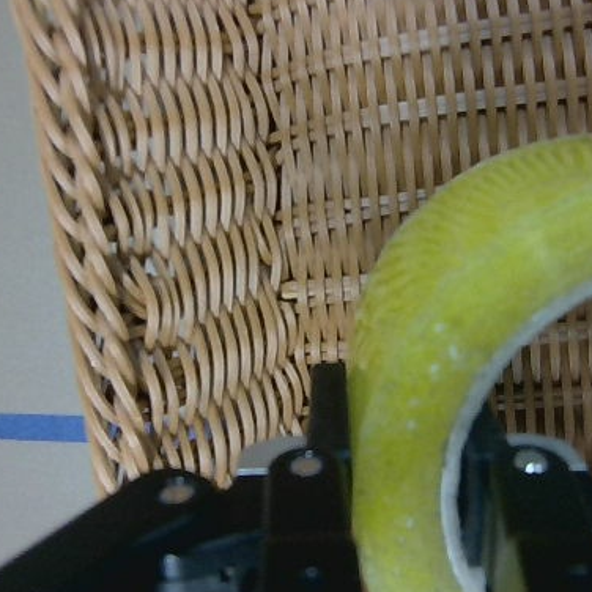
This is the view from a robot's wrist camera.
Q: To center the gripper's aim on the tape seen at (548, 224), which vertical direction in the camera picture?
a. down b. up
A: b.
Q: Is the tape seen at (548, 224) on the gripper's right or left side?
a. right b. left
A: a.
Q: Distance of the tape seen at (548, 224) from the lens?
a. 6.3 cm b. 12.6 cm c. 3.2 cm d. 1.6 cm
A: b.
